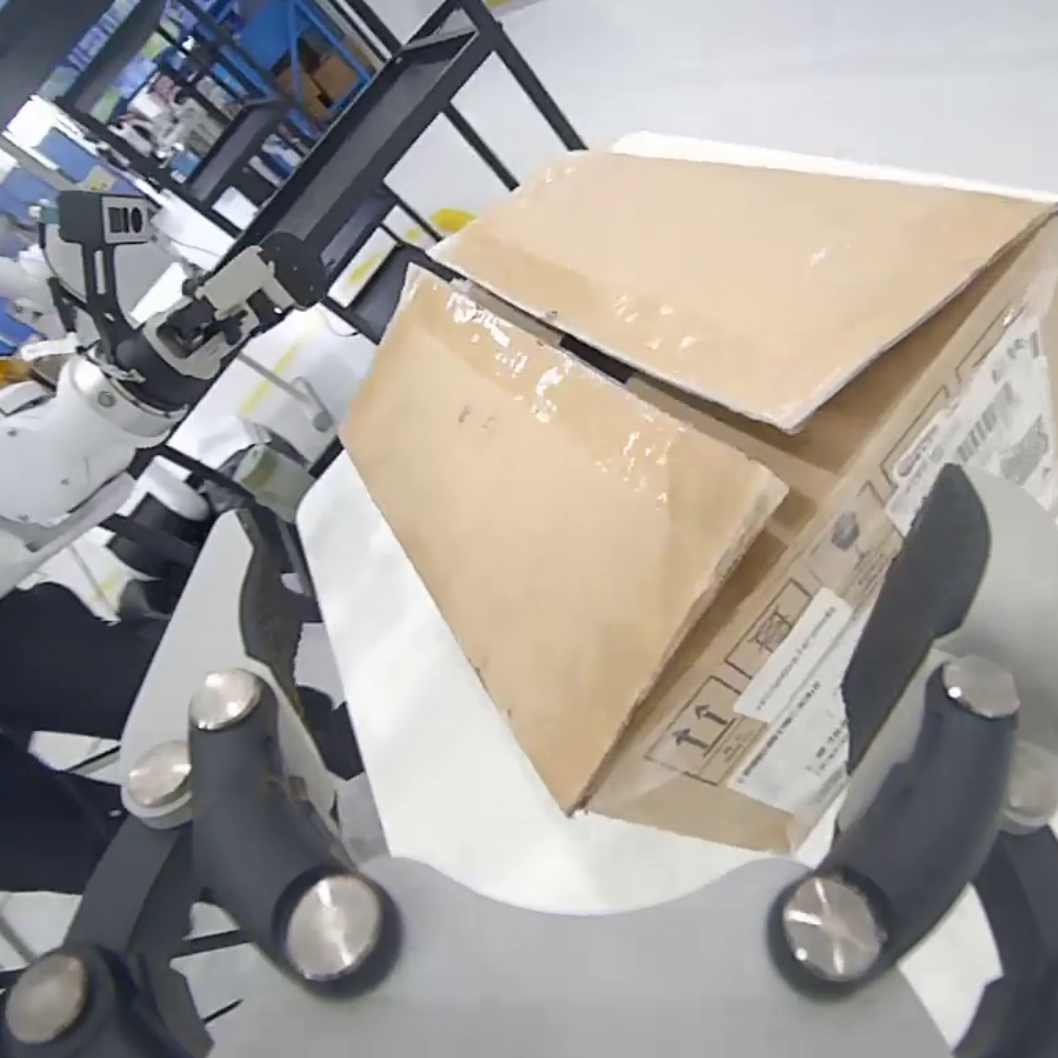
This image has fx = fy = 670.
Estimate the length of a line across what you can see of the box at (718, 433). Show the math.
True size ≈ 26.1 cm
Edge pixels: (680, 831), (745, 166)
Size in the image = √((745 − 680)² + (831 − 166)²) = 668 px
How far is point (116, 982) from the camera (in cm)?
6.0
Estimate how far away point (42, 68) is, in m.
0.721
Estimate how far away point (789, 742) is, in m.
0.245
